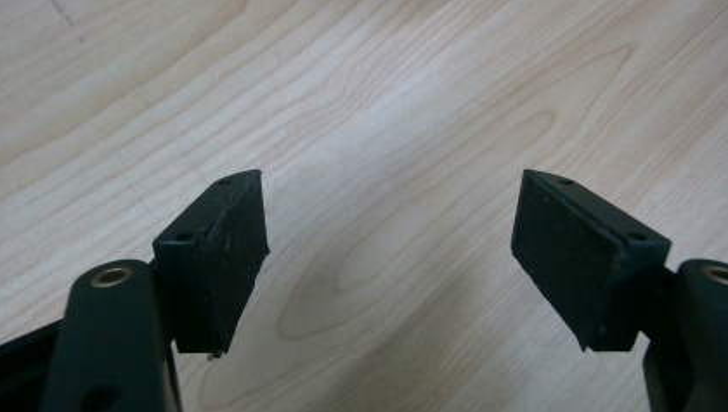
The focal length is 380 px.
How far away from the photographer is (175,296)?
0.072 meters

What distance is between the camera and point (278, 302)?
120 mm

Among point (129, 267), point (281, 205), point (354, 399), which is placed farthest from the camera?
point (281, 205)

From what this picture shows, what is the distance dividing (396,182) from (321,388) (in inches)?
2.78

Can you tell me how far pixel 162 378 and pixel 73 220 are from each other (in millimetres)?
110

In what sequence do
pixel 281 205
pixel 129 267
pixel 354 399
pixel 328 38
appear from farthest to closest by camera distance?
pixel 328 38
pixel 281 205
pixel 354 399
pixel 129 267

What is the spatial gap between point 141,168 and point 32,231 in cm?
4.1

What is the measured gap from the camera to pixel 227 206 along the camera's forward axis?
0.272 ft

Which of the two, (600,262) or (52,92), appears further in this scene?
(52,92)

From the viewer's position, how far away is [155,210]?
0.131 meters

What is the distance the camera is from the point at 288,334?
4.59 inches

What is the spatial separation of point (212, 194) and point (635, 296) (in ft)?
0.297

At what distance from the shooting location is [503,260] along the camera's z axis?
0.405ft

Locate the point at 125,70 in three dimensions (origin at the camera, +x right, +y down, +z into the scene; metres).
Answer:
(-0.096, -0.055, 0.150)

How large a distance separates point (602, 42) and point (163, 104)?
0.178 metres

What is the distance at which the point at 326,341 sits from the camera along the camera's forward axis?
0.116 m

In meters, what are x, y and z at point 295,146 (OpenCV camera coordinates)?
(-0.025, -0.022, 0.138)

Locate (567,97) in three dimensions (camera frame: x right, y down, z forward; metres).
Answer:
(0.079, -0.042, 0.145)

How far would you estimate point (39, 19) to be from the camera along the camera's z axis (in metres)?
0.160

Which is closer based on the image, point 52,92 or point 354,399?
point 354,399

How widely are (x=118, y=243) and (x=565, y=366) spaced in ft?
0.489

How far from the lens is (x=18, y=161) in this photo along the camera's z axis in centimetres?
13.7

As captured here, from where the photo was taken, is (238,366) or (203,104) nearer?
(238,366)
